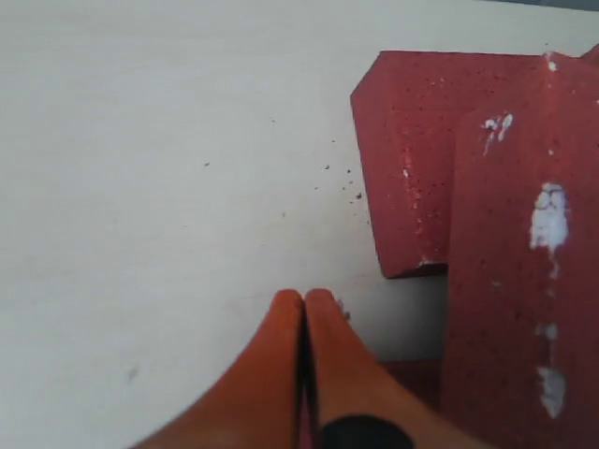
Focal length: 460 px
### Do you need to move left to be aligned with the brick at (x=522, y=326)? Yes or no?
No

